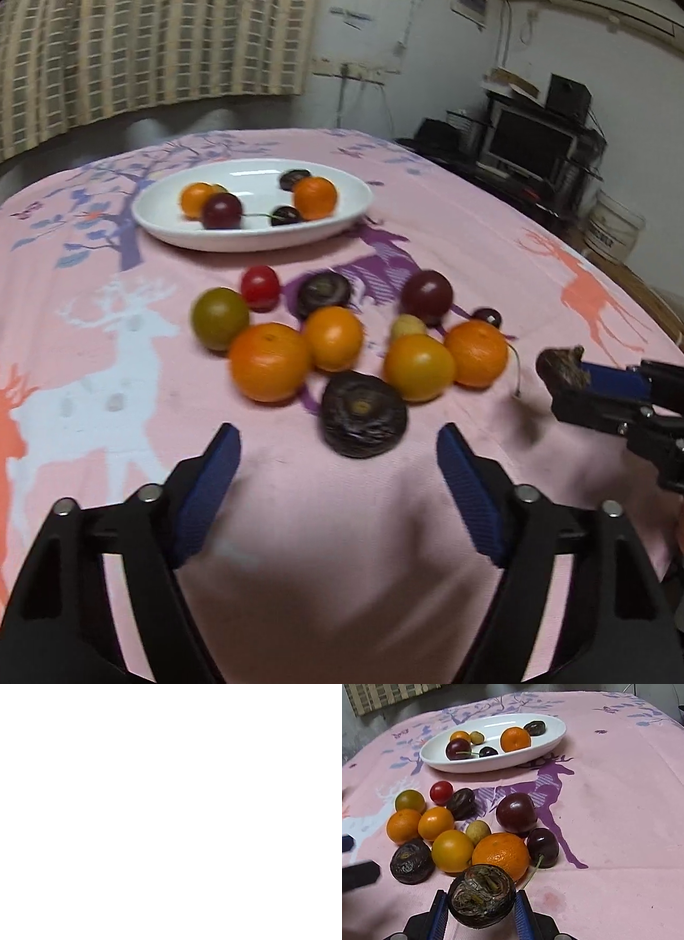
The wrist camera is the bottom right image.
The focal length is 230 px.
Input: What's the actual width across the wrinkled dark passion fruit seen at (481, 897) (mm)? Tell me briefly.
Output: Maybe 35 millimeters.
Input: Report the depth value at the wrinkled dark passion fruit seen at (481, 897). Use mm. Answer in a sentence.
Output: It's 107 millimeters away.
